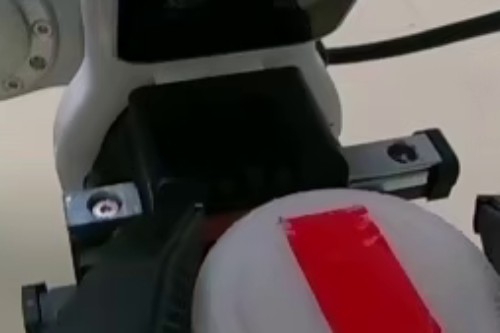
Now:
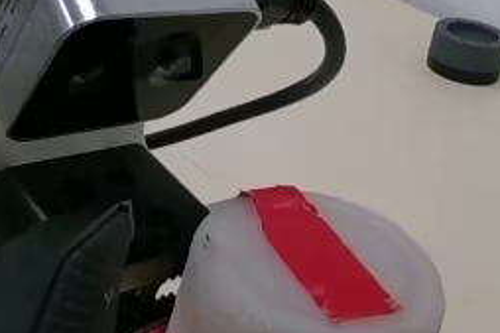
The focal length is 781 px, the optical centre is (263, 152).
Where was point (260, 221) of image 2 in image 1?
moved
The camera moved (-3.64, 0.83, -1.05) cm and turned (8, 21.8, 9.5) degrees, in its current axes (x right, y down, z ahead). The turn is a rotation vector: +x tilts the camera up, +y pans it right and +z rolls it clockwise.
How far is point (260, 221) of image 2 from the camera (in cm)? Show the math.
Same point in image 1: it moved, so can't triangulate
Depth by eye ≈ 12.9 cm
